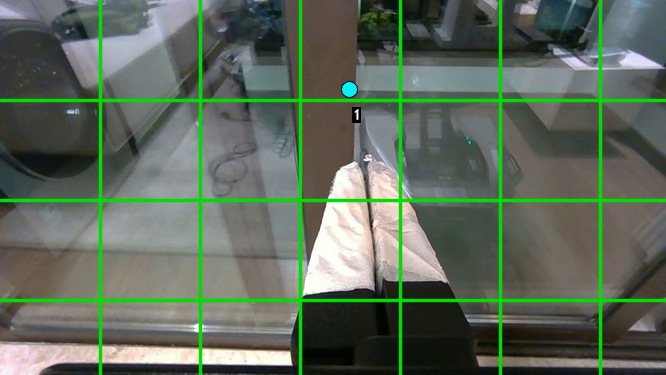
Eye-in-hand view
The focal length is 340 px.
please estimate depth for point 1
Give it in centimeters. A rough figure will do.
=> 25
